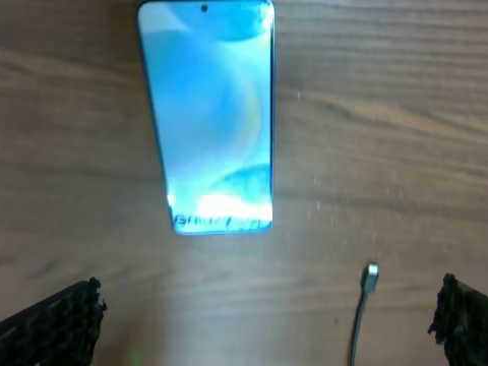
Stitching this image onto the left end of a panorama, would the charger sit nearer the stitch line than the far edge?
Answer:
yes
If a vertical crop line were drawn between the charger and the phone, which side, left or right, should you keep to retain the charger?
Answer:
right
